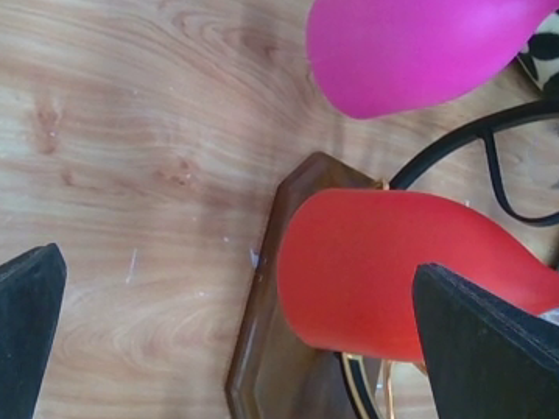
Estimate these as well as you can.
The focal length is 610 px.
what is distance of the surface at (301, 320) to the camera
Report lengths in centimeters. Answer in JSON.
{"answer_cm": 29.7}

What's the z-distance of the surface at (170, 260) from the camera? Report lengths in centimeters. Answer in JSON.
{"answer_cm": 38.4}

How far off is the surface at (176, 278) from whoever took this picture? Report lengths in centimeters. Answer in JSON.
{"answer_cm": 38.7}

